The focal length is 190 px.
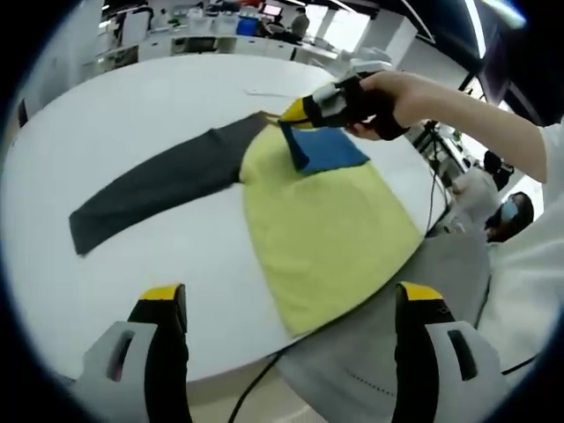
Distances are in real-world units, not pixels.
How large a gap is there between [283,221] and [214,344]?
19.0cm

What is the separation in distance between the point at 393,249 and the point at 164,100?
2.113 ft

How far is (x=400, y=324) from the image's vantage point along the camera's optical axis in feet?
0.219

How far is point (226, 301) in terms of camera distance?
0.186 m

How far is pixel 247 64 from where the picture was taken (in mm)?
662

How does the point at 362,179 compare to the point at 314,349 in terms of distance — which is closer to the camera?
the point at 314,349

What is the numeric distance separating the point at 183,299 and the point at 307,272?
0.174m

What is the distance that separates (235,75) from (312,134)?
1.378ft

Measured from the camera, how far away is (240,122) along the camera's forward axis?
0.372 meters

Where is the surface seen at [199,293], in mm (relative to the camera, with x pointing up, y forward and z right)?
(-100, 180, -104)

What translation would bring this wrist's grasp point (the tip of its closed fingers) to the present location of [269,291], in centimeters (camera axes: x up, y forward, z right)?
(-5.1, 8.5, -2.3)

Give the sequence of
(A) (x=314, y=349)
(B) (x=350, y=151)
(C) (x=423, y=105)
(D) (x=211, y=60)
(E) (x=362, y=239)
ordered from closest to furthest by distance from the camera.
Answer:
1. (C) (x=423, y=105)
2. (A) (x=314, y=349)
3. (E) (x=362, y=239)
4. (B) (x=350, y=151)
5. (D) (x=211, y=60)

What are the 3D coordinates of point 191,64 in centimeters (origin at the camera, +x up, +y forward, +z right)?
(60.7, 53.7, -41.9)

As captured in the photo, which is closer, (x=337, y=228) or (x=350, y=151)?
(x=337, y=228)

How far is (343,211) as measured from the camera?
1.053 ft

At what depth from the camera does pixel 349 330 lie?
215 millimetres

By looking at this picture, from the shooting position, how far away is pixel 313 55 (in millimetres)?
2355

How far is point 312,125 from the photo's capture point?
0.255 metres

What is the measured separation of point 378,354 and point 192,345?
0.867 ft

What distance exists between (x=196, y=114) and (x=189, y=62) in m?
0.540

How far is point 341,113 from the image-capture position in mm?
213

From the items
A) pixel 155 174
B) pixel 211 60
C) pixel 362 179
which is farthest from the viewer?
pixel 211 60

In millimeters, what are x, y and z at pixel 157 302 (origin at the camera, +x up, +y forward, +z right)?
(-49, 68, -67)

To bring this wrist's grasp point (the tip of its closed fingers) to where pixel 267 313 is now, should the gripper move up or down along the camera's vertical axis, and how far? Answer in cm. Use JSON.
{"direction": "down", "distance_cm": 7.5}

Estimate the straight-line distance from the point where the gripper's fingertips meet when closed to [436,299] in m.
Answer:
0.098

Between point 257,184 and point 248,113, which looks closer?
point 257,184

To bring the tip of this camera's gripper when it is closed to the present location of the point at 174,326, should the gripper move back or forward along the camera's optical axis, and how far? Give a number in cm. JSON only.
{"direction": "back", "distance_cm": 6.3}
